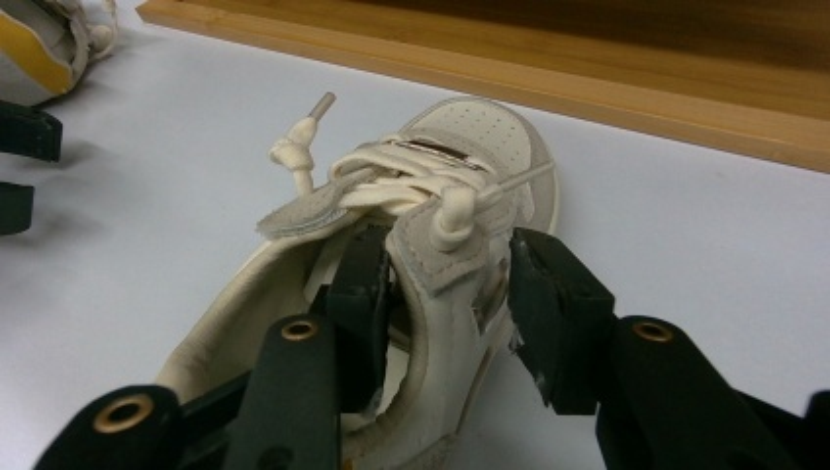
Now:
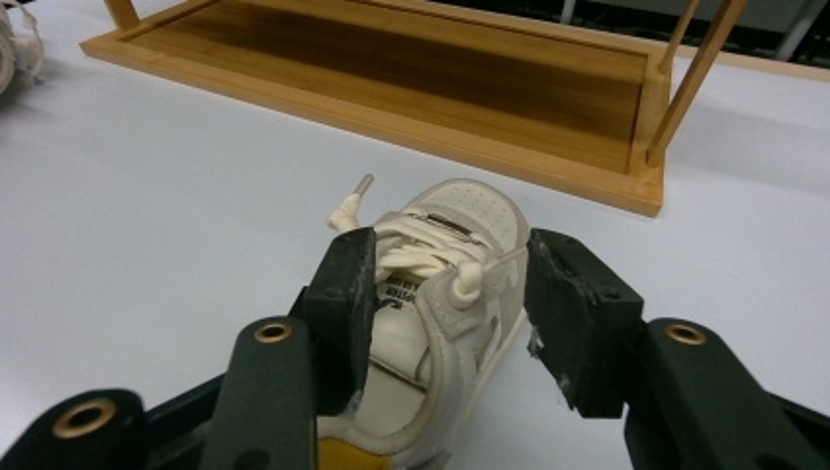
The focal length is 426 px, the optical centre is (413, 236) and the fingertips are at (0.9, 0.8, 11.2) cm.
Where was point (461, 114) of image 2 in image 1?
[601, 57]
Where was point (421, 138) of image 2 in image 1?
[540, 90]
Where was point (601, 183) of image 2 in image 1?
out of view
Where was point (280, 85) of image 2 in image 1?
[359, 36]
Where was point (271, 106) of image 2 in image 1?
[349, 64]
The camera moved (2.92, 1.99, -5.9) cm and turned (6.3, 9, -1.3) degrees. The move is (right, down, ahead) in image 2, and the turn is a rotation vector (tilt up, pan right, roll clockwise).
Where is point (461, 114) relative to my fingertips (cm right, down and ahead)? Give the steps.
Match in image 1: (601, 57)
Lens distortion: small
Without the rotation = (601, 57) rotated by (-6.3, -9, 1.3) degrees = (523, 121)
Disparity in x = 523 - 461 = 62 px
Pixels from centre = 523 - 413 = 110 px
Depth = (focal length × move right - pixels from centre × move ahead) / disparity = (426 × 2.92 - 110 × (-5.9)) / 62 = (1243.92 - (-649)) / 62 = 1892.92 / 62 = 30.5 cm
Right of the camera = (x - centre x) × depth / focal length = (461 - 413) × 30.5 / 426 = 3.4 cm
Down from the camera = (y - centre y) × depth / focal length = (114 - 236) × 30.5 / 426 = -8.7 cm
Offset = (right, down, depth) - fingertips = (3.4, -8.7, 30.5) - (0.9, 0.8, 11.2) = (2.5, -9.5, 19.3) cm
Between the fingers? no
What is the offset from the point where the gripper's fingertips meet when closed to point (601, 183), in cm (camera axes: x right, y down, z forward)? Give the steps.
Match in image 1: out of view, so can't triangulate
Depth by eye ≈ 24.4 cm
Right of the camera = (x - centre x) × depth / focal length = (601 - 413) × 24.4 / 426 = 10.8 cm
Down from the camera = (y - centre y) × depth / focal length = (183 - 236) × 24.4 / 426 = -3.0 cm
Offset = (right, down, depth) - fingertips = (10.8, -3.0, 24.4) - (0.9, 0.8, 11.2) = (9.9, -3.8, 13.2) cm
Between the fingers? no
